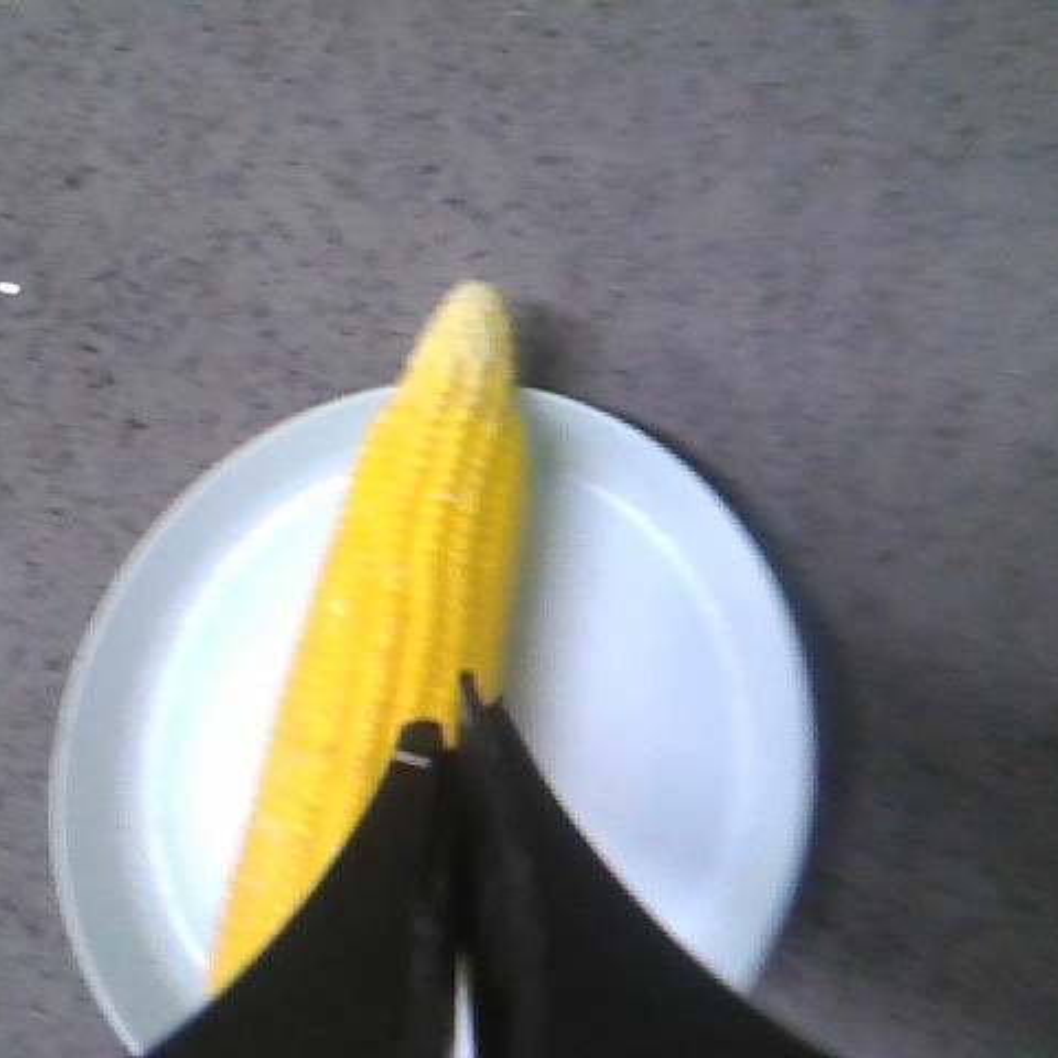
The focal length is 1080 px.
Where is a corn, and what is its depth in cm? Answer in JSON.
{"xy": [413, 596], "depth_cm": 22.4}
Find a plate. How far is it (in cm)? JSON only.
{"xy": [657, 695], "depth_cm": 25.3}
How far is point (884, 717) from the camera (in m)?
0.244
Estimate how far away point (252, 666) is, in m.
0.287
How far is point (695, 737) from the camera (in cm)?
24.7
